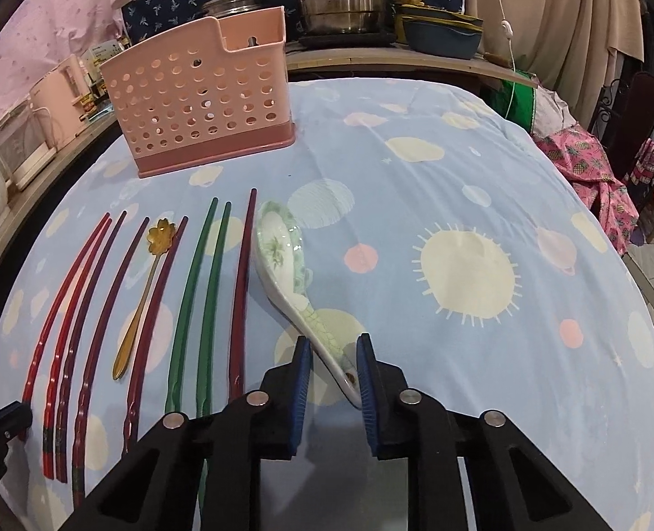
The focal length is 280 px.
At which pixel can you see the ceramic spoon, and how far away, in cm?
[287,267], 14.6 cm

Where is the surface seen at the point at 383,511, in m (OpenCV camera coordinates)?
(0.022, 0.098, 0.077)

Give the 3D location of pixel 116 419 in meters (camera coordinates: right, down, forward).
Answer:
(-0.118, 0.083, 0.103)

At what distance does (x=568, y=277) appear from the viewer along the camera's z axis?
13.3cm

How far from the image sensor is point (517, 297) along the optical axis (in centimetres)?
13.0

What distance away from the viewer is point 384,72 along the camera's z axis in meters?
0.534

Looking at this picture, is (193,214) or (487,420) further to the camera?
(193,214)

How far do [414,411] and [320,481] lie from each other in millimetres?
58

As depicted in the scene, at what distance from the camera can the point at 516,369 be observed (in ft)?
0.349

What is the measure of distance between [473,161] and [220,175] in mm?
227

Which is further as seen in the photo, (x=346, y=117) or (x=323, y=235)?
(x=346, y=117)

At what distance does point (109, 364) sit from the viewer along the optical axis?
0.124 m

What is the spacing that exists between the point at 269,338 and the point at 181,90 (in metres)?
0.228

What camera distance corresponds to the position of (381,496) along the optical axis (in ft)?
0.267

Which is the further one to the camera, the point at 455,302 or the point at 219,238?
the point at 219,238

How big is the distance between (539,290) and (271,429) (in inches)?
6.29

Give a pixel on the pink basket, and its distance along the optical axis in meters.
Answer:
(197, 100), 0.201 meters

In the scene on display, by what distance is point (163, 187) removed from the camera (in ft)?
0.758

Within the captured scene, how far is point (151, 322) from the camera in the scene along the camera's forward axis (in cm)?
14.0
